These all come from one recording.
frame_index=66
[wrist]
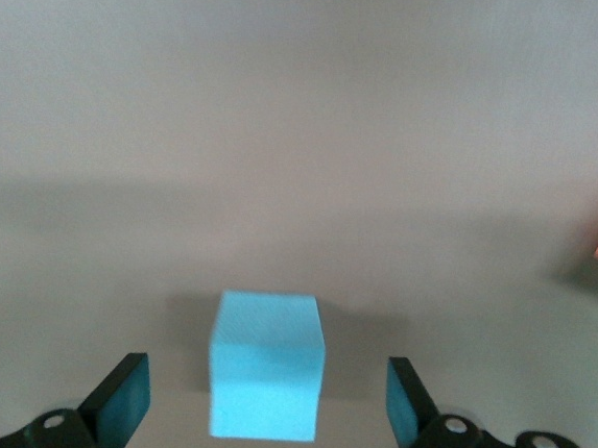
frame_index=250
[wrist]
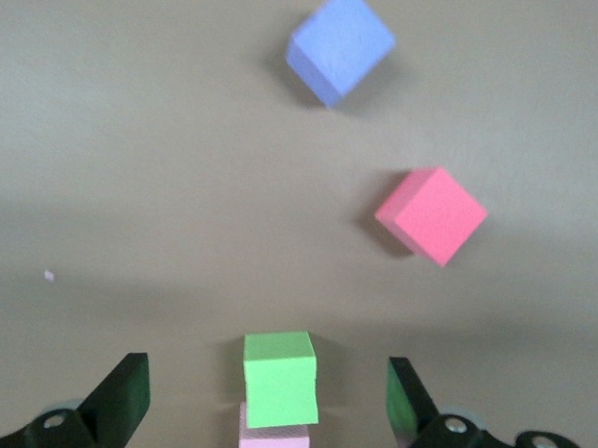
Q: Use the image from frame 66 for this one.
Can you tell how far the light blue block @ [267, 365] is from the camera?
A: 8.1 inches.
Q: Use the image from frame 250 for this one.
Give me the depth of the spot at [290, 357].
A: 12.9 inches.
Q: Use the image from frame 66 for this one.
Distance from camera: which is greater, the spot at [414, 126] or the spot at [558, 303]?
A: The spot at [558, 303].
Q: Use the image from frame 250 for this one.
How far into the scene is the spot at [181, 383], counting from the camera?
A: 15.1 inches.
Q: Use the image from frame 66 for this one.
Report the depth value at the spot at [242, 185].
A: 9.7 inches.
